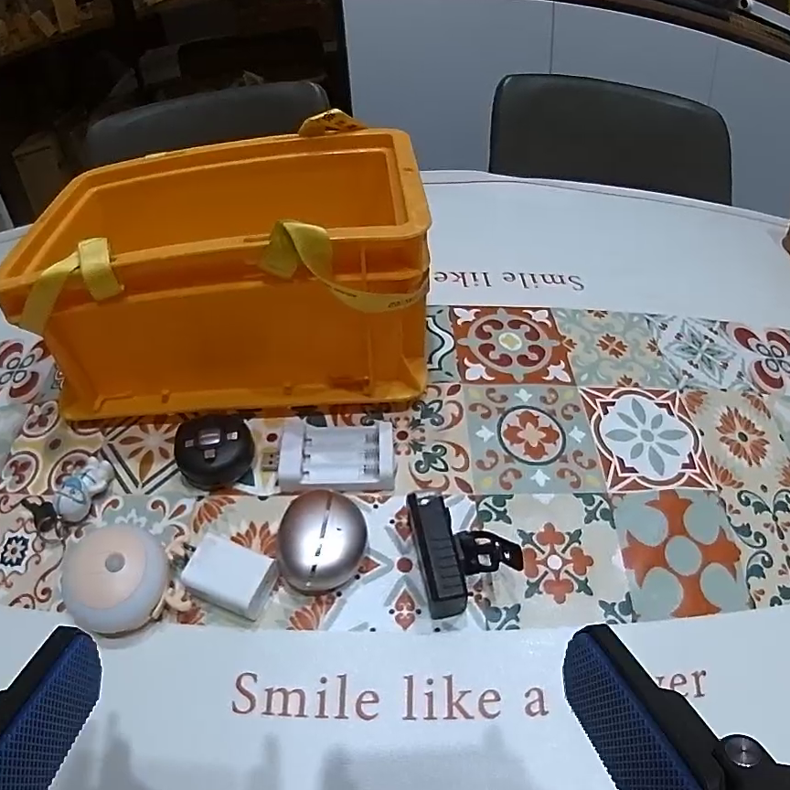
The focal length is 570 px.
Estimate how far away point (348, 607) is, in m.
0.318
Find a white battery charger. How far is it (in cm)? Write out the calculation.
Position in the image: (337, 457)
Opposite edges: (277, 455), (394, 455)
Size in the image = 394 - 277 = 117 px
True size ~ 7.6 cm
Distance from the camera = focal length * true size / size in the image = 570 * 7.6 / 117 = 37.0 cm
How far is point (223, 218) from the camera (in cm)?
45.8
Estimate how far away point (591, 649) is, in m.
0.100
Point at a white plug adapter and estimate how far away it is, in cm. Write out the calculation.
Position in the image: (229, 574)
Opposite edges: (189, 558), (270, 595)
Size in the image = sqrt((270 - 189)**2 + (595 - 558)**2) = 89 px
True size ~ 5.2 cm
Distance from the camera = focal length * true size / size in the image = 570 * 5.2 / 89 = 33.3 cm
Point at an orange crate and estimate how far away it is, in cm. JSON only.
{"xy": [232, 282], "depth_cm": 32.1}
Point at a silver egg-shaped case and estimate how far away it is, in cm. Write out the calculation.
Position in the image: (324, 542)
Opposite edges: (321, 490), (321, 594)
Size in the image = 594 - 490 = 104 px
True size ~ 6.1 cm
Distance from the camera = focal length * true size / size in the image = 570 * 6.1 / 104 = 33.4 cm
